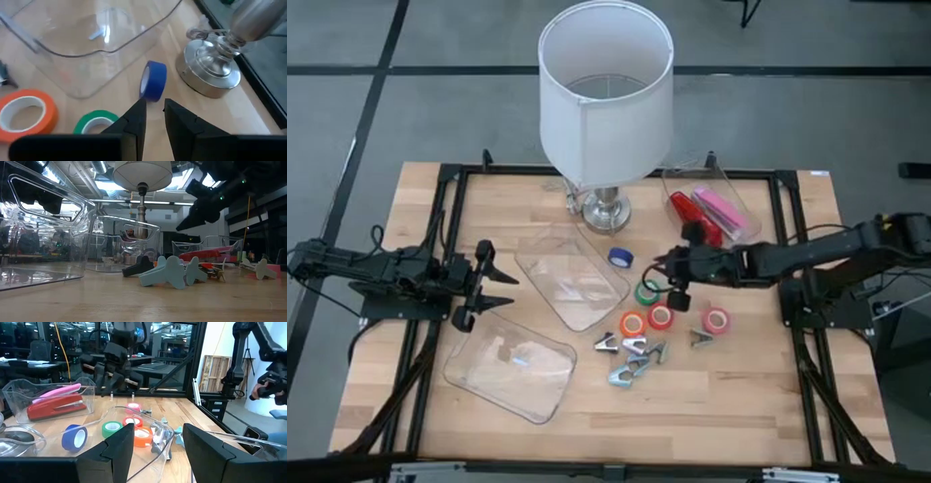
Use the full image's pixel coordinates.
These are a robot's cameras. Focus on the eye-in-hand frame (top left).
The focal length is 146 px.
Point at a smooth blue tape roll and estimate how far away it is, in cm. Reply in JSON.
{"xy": [153, 80], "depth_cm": 20.4}
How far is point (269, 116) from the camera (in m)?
0.295
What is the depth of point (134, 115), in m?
0.076
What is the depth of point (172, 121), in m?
0.085
